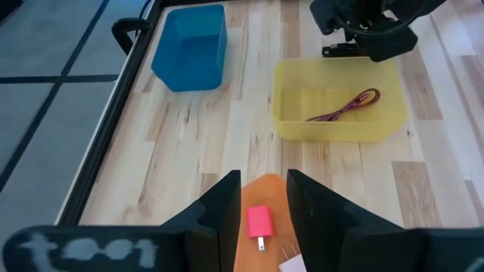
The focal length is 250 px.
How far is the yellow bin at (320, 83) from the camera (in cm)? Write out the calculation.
Actual span ≈ 13.5 cm
Opposite edges: (340, 58), (340, 140)
Span in pixels = 140 - 58 = 82 px
Distance from the camera = focal length * actual span / span in pixels = 250 * 13.5 / 82 = 41.2 cm
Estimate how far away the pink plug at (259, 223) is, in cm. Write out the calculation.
Actual span ≈ 5.7 cm
Opposite edges: (258, 206), (261, 251)
Span in pixels = sqrt((261 - 258)^2 + (251 - 206)^2) = 45 px
Distance from the camera = focal length * actual span / span in pixels = 250 * 5.7 / 45 = 31.7 cm
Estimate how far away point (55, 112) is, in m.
1.758
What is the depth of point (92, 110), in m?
1.708
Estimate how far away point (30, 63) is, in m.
2.106
